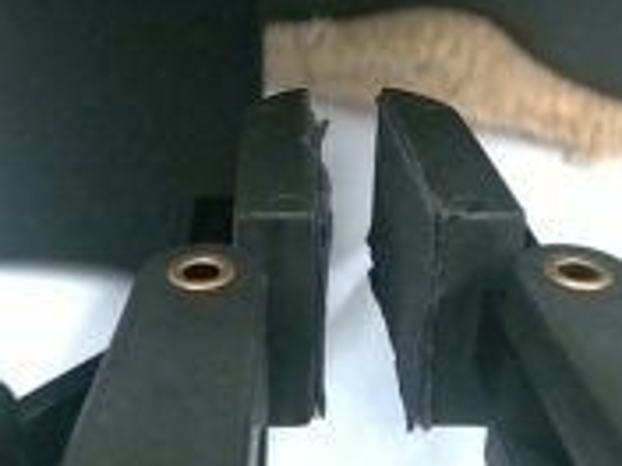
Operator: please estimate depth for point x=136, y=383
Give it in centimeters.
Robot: about 6.4 cm
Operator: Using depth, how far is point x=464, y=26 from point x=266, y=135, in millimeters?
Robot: about 82 mm
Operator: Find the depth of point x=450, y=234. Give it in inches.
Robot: about 3.3 in
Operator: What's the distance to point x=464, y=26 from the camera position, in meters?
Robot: about 0.165 m
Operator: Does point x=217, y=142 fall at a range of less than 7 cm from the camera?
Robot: no
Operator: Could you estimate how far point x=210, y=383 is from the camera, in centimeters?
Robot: about 6.4 cm
